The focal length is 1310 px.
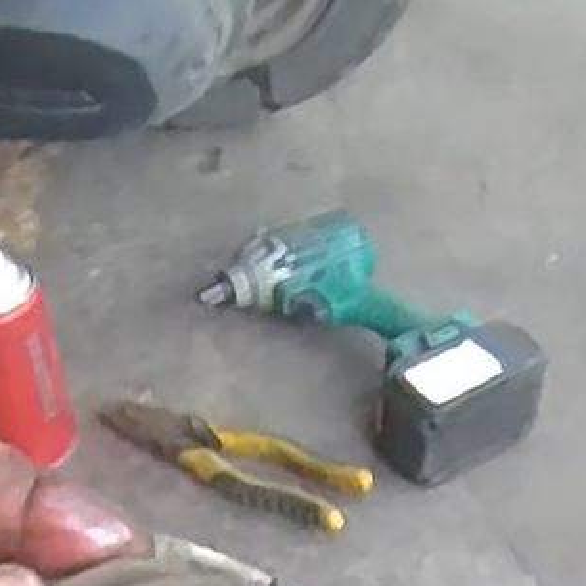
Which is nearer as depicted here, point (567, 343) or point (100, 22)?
point (100, 22)

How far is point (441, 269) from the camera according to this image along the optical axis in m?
1.034

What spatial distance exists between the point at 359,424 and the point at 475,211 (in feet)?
0.892

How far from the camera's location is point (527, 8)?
1.345 meters

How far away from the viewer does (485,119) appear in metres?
1.187

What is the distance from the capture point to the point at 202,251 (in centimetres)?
104.5

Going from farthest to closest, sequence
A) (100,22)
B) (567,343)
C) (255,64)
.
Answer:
(255,64), (567,343), (100,22)

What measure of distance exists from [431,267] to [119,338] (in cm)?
24.8

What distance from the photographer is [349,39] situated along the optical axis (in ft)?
3.540

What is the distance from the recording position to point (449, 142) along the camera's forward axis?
1.162 metres

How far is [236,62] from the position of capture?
109.6cm

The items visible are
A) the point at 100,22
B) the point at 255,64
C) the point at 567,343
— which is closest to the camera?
the point at 100,22

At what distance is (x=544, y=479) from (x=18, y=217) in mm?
480

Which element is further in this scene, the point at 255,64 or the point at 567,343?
the point at 255,64

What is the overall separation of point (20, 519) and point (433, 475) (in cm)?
63.1

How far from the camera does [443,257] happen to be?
3.430 ft

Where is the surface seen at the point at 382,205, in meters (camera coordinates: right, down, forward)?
(0.075, -0.073, 1.096)

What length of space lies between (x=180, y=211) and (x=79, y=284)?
4.41 inches

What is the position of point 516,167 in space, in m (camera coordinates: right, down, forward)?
(0.197, -0.110, 1.142)

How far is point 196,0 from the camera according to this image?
3.005ft

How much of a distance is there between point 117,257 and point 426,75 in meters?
0.365

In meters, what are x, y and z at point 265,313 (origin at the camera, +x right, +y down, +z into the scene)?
(-0.020, 0.014, 0.968)
